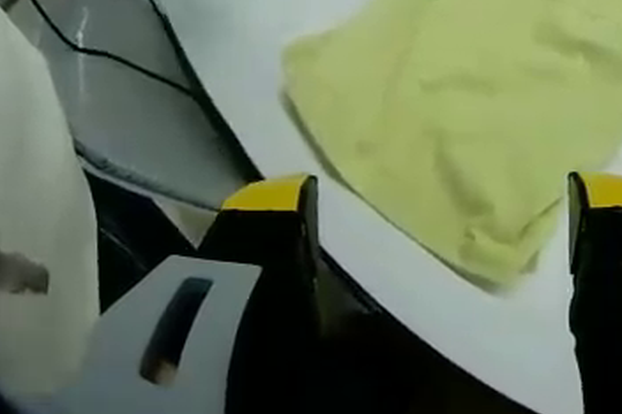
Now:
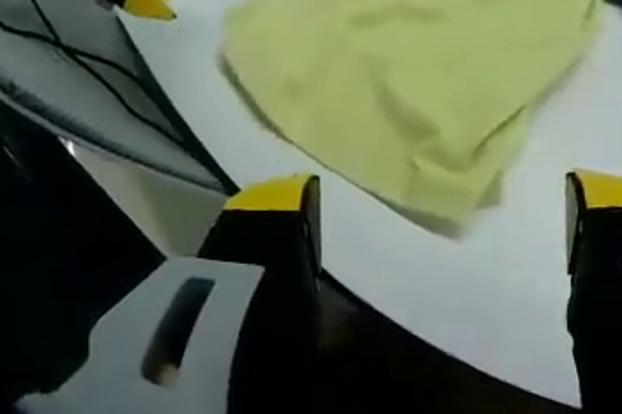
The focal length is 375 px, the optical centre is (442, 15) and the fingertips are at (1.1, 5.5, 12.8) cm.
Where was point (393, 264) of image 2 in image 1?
[444, 308]
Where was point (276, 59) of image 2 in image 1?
[342, 110]
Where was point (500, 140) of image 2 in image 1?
[544, 222]
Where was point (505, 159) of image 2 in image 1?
[545, 236]
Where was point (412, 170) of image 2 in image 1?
[468, 239]
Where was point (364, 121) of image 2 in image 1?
[424, 184]
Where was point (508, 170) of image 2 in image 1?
[545, 243]
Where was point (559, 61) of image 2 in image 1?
[598, 151]
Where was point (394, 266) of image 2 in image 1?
[446, 310]
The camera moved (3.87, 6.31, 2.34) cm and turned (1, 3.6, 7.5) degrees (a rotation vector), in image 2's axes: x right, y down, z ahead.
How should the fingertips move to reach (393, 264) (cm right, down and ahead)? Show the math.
In image 1: (444, 308)
Lens distortion: too large to triangulate
Depth ≈ 15.0 cm
Right of the camera ≈ -2.3 cm
Down from the camera ≈ 12.0 cm
Offset = (right, down, depth) - fingertips = (-2.3, 12.0, 15.0) - (1.1, 5.5, 12.8) = (-3.4, 6.5, 2.2) cm
Between the fingers? no
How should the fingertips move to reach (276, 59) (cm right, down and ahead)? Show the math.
In image 1: (342, 110)
Lens distortion: large, but it has little effect on this depth
With the camera's turn undone = (342, 110) rotated by (-1, -3.6, -7.5) degrees = (330, 133)
Shift in y = 133 - 59 = 74 px
Pixels from centre = 133 - 15 = 118 px
Depth = (focal length · move down - pixels from centre · move ahead) / shift = (375 · 6.31 - 118 · 2.34) / 74 = (2366.25 - 276.12) / 74 = 2090.13 / 74 = 28.2 cm
Right of the camera ≈ -13.4 cm
Down from the camera ≈ 3.6 cm
Offset = (right, down, depth) - fingertips = (-13.4, 3.6, 28.2) - (1.1, 5.5, 12.8) = (-14.5, -1.9, 15.4) cm
Between the fingers? no
